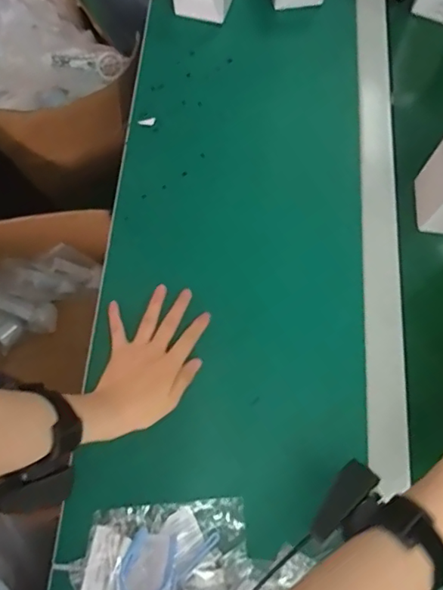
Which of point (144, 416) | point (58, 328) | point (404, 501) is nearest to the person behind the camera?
point (404, 501)

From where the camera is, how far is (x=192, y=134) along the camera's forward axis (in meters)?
0.65

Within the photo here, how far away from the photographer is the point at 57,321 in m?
1.29

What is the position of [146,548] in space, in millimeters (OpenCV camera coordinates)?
(-70, 234, 502)

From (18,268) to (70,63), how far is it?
18.70 inches

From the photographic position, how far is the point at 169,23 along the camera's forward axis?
0.71m

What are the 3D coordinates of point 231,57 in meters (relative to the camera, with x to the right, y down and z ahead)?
(0.014, -0.329, 0.696)

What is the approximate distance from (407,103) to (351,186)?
2.008 feet

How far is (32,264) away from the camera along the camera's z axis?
121.4cm

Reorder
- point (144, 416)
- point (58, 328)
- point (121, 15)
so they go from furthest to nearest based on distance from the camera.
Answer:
point (58, 328), point (121, 15), point (144, 416)

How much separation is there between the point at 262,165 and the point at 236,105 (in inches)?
3.49

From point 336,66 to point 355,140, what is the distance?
11.2 cm

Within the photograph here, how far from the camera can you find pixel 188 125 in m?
0.65

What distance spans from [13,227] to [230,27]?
63.7 cm

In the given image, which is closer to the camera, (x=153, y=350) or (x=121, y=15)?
(x=153, y=350)

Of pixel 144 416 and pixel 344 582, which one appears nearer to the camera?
pixel 344 582

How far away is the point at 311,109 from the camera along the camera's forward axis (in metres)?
0.67

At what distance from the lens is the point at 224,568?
505 millimetres

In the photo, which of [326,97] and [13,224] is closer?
[326,97]

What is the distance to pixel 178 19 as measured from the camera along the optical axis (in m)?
0.71

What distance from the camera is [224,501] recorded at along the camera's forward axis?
524 millimetres

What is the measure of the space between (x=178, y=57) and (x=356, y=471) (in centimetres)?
55.3

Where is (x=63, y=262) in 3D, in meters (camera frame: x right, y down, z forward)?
(-0.380, -0.079, 1.246)
